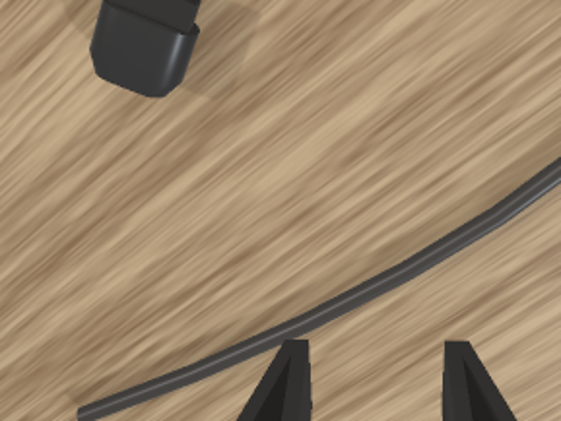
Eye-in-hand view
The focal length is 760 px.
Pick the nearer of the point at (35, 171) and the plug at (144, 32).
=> Closer: the plug at (144, 32)
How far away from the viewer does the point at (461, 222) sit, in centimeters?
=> 24.9cm from the camera.
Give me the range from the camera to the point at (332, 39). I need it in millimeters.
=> Roughly 223mm.
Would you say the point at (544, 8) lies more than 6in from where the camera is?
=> Yes
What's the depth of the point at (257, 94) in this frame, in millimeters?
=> Roughly 235mm from the viewpoint.
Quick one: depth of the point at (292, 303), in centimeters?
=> Close to 27.5cm.
